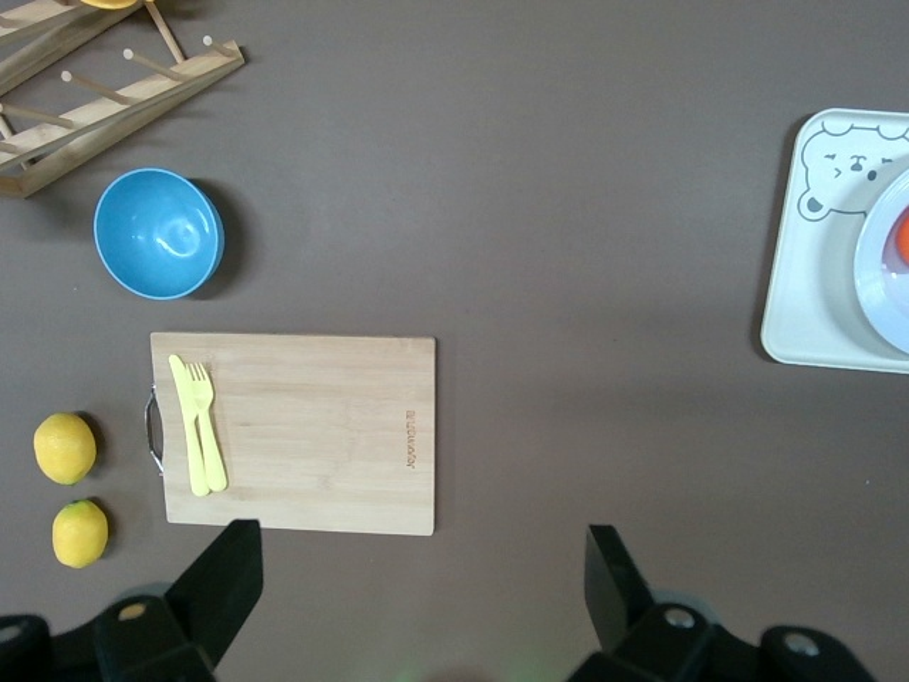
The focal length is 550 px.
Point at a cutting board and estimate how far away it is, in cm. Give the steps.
Pixel: (323, 419)
Edges: (163, 430), (434, 436)
Span in the image = sqrt((434 - 163)^2 + (436 - 430)^2) = 271 px
True span: about 32.5 cm
Distance from the camera = focal length * true span / span in the image = 550 * 32.5 / 271 = 66.0 cm
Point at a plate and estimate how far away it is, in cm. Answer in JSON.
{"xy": [882, 270], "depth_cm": 58.7}
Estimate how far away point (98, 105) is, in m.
0.553
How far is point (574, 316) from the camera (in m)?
0.616
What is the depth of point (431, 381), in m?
0.625
